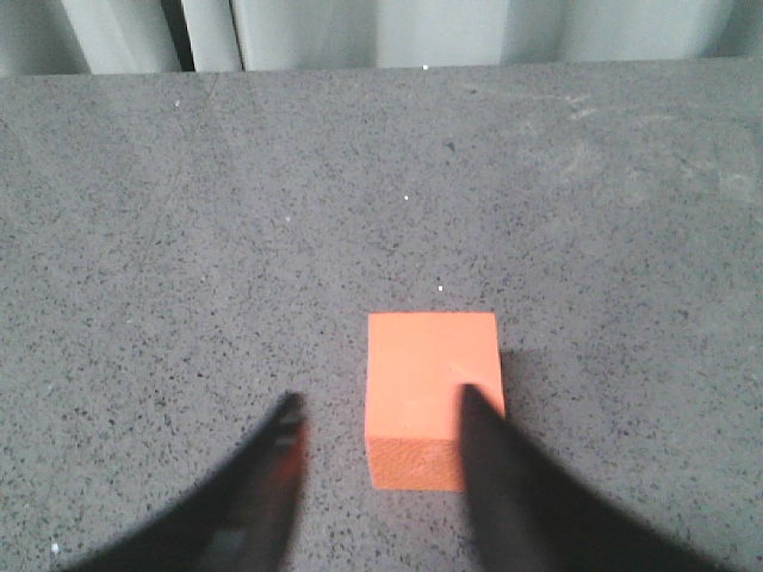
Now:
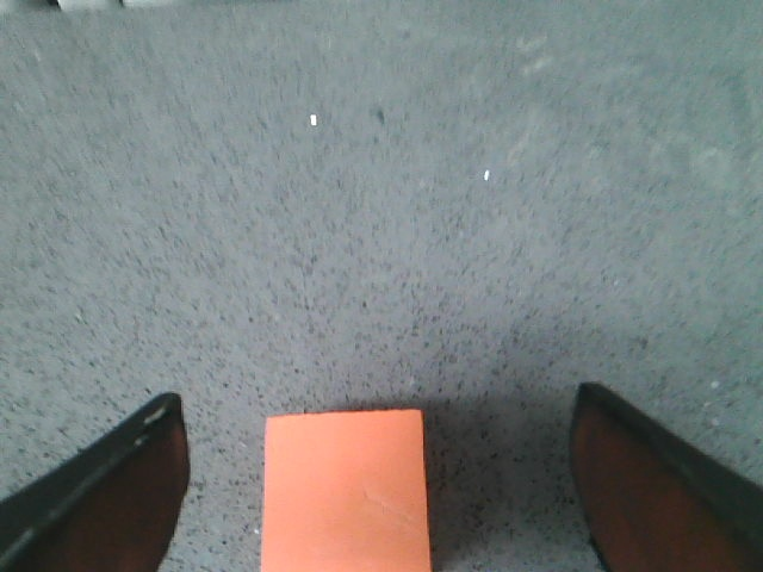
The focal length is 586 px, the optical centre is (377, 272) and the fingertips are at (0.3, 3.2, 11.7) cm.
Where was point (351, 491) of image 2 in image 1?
[438, 365]
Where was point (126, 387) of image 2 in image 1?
[240, 331]
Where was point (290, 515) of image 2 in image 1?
[389, 379]
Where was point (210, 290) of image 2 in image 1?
[310, 264]
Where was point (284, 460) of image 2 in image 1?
[384, 343]
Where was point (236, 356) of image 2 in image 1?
[331, 312]
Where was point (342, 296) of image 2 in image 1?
[420, 271]
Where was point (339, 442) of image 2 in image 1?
[428, 333]
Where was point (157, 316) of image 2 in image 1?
[267, 281]
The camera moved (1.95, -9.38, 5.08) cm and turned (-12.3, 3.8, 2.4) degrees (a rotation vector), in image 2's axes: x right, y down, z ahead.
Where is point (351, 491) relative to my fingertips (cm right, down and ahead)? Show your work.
Match in image 1: (438, 365)
Lens distortion: small
Without the rotation = (438, 365) rotated by (12.3, -3.8, -2.4) degrees = (400, 236)
Shift in y = 236 - 491 = -255 px
Pixels from centre = 236 - 272 = -36 px
Depth = (focal length × move down - pixels from centre × move ahead) / shift = (586 × (-9.38) - (-36) × 5.08) / (-255) = (-5496.68 - (-182.88)) / (-255) = -5313.8 / (-255) = 20.8 cm
Right of the camera = (x - centre x) × depth / focal length = (351 - 377) × 20.8 / 586 = -0.9 cm
Down from the camera = (y - centre y) × depth / focal length = (491 - 272) × 20.8 / 586 = 7.8 cm
From the fingertips = (right, down, depth) - fingertips = (-0.9, 7.8, 20.8) - (0.3, 3.2, 11.7) = (-1.2, 4.6, 9.1) cm
Between the fingers? no
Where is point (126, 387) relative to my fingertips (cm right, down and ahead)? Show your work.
Match in image 1: (240, 331)
Lens distortion: small
Without the rotation = (240, 331) rotated by (12.3, -3.8, -2.4) degrees = (198, 211)
Shift in y = 211 - 387 = -176 px
Pixels from centre = 211 - 272 = -61 px
Depth = (focal length × move down - pixels from centre × move ahead) / shift = (586 × (-9.38) - (-61) × 5.08) / (-176) = (-5496.68 - (-309.88)) / (-176) = -5186.8 / (-176) = 29.5 cm
Right of the camera = (x - centre x) × depth / focal length = (126 - 377) × 29.5 / 586 = -12.6 cm
Down from the camera = (y - centre y) × depth / focal length = (387 - 272) × 29.5 / 586 = 5.8 cm
From the fingertips = (right, down, depth) - fingertips = (-12.6, 5.8, 29.5) - (0.3, 3.2, 11.7) = (-12.9, 2.6, 17.8) cm
Between the fingers? no
